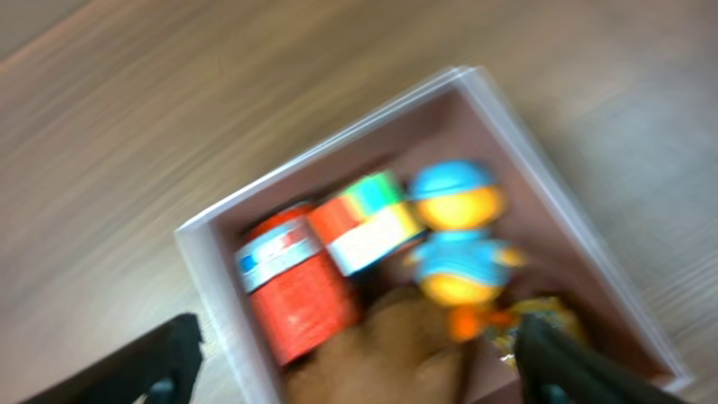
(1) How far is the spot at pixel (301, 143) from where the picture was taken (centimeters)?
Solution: 31.4cm
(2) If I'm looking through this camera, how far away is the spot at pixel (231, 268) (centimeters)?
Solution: 22.4cm
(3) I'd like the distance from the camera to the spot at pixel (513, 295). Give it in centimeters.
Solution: 24.5cm
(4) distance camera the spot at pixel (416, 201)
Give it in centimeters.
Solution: 24.3cm
